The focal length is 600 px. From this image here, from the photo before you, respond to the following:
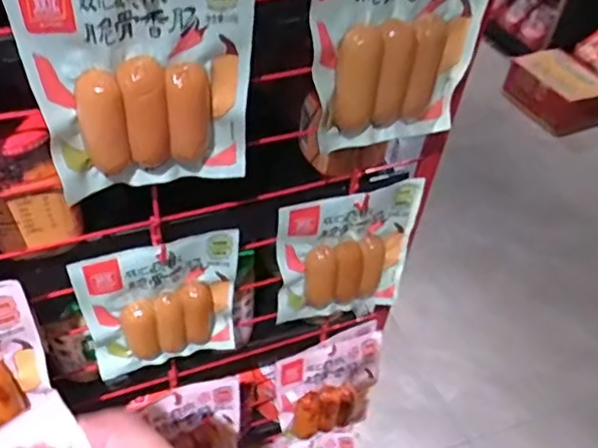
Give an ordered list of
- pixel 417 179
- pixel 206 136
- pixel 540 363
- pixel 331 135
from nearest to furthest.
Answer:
pixel 206 136
pixel 331 135
pixel 417 179
pixel 540 363

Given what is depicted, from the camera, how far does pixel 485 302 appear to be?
2025 mm

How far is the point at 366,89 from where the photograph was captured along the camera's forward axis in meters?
0.417

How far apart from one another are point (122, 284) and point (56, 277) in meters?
0.055

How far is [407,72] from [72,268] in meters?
0.273

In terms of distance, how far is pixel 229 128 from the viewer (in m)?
0.391

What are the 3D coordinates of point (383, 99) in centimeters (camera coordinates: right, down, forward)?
(5.7, -8.5, 42.6)

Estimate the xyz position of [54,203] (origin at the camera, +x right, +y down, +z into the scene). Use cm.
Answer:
(-16.8, -1.4, 40.3)

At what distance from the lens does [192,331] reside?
521 mm

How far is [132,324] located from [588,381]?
65.89 inches

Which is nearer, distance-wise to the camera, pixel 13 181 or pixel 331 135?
pixel 13 181

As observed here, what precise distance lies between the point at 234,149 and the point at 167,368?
27.8 centimetres

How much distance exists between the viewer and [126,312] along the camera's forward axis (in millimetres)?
482

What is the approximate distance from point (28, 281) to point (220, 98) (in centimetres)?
21.4

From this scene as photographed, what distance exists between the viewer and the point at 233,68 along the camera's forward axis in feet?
1.201

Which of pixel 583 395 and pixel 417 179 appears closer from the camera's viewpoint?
pixel 417 179

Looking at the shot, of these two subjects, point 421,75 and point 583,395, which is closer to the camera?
point 421,75

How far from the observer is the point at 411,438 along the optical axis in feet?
5.451

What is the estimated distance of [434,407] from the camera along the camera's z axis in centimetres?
172.2

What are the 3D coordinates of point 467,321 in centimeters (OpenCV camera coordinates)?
(52.9, 31.1, 195.6)

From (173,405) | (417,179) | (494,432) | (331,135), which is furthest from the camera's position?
(494,432)

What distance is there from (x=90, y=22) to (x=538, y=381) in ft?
5.871

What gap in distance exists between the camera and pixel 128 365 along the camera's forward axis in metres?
0.523
